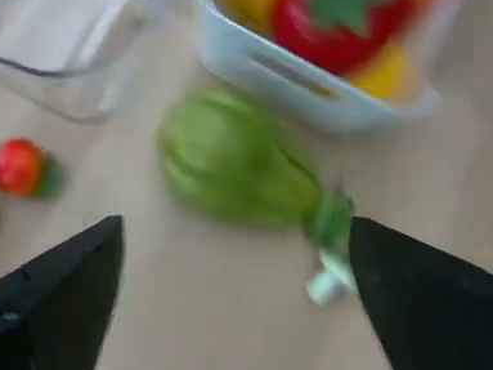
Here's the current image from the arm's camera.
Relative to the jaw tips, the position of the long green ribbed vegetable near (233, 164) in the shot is higher.
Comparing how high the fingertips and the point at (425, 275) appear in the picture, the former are higher.
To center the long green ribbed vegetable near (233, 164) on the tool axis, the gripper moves 1.3 cm to the right and 2.2 cm down.
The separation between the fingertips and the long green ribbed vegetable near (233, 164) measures 11.2 cm.
